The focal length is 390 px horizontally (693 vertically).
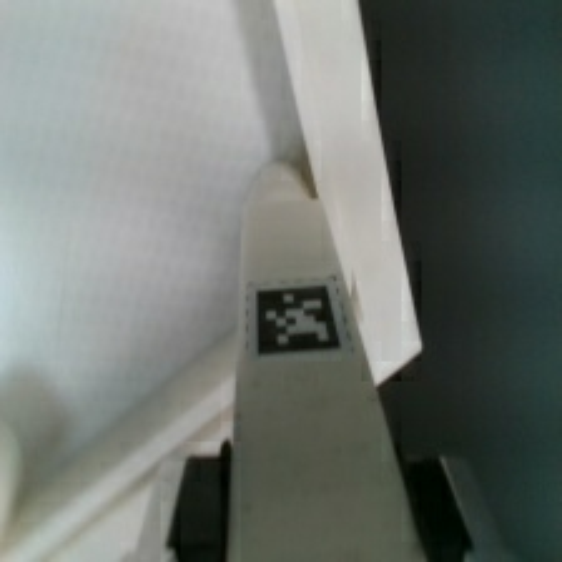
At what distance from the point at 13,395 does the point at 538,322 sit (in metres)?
0.266

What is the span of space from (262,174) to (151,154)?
0.159 feet

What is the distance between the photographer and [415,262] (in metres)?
0.193

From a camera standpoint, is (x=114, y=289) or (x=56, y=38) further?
(x=114, y=289)

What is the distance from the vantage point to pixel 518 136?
7.20 inches

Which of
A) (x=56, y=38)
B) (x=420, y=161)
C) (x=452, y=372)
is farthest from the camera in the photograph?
(x=452, y=372)

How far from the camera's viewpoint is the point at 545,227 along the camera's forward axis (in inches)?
7.64

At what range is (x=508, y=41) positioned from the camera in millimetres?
173

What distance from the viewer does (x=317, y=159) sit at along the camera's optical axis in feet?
0.500

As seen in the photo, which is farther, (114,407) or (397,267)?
(114,407)

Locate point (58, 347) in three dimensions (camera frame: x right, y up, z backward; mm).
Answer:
(-109, -19, -193)

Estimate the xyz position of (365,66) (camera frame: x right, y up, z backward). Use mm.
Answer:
(29, 43, -145)

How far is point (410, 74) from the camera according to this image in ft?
0.569

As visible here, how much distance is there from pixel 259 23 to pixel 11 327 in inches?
5.59

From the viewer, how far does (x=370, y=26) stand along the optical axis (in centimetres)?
16.8

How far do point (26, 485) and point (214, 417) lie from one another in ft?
0.349

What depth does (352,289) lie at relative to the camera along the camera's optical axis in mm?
165

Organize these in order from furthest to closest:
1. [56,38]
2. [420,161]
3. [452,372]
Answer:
1. [452,372]
2. [420,161]
3. [56,38]

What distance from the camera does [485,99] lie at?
7.01 inches

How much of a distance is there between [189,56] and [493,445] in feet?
0.641

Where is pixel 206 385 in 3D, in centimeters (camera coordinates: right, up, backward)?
(-3.5, -2.8, -18.0)

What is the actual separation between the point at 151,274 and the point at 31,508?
0.284ft
